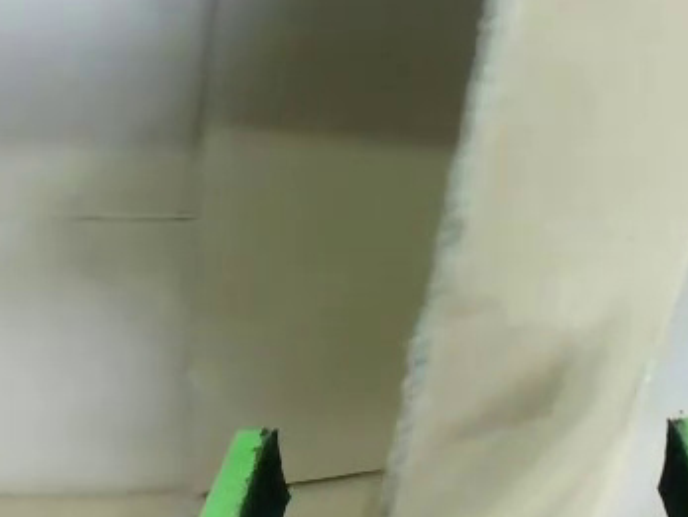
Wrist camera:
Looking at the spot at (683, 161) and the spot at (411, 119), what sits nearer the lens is the spot at (683, 161).
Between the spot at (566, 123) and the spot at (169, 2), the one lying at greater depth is the spot at (169, 2).
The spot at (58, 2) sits 208 mm from the camera.
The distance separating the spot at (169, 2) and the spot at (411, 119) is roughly 95 mm.
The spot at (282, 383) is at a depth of 285 mm.
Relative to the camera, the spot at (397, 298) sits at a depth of 284 mm.
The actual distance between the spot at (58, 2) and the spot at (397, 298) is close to 167 mm.
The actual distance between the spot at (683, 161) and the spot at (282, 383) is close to 184 mm.
